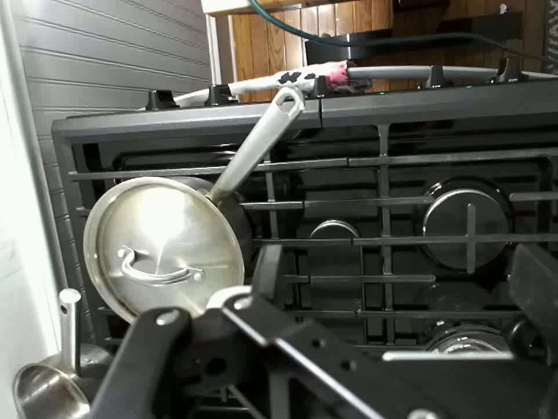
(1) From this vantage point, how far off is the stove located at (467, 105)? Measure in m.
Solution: 0.470 metres
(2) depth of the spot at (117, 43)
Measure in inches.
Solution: 34.6 inches
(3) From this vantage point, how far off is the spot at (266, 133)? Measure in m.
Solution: 0.422 metres
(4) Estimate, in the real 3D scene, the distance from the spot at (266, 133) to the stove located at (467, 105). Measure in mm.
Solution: 236 millimetres
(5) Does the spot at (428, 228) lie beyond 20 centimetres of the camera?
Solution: yes
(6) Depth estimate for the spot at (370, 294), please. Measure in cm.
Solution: 56.4 centimetres
